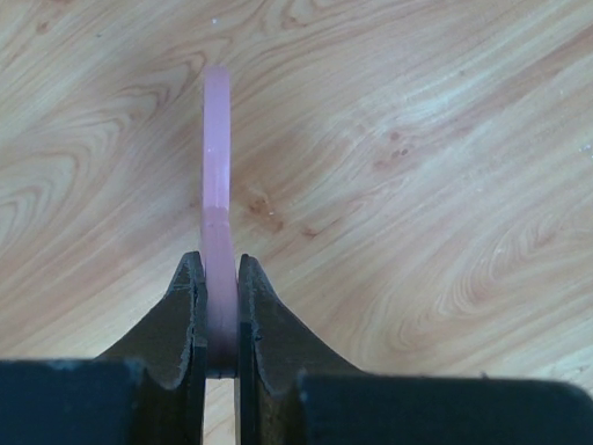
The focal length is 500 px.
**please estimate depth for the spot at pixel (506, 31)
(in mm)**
306 millimeters or so.

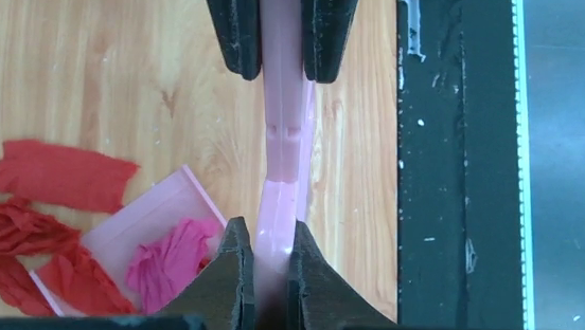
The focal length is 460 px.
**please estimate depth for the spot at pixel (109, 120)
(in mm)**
373 millimeters or so.

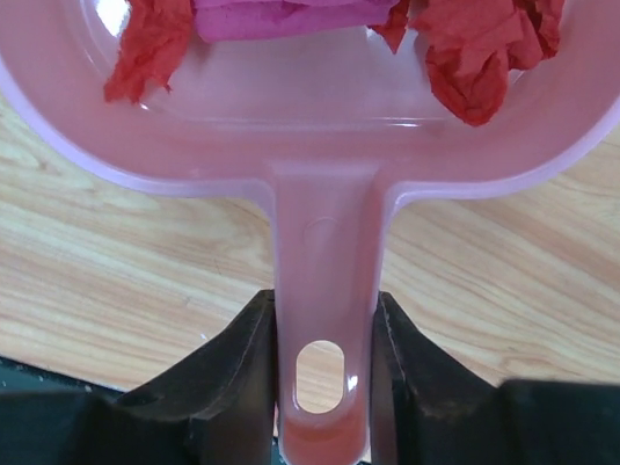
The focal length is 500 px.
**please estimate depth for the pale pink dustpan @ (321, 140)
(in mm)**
141 millimeters or so.

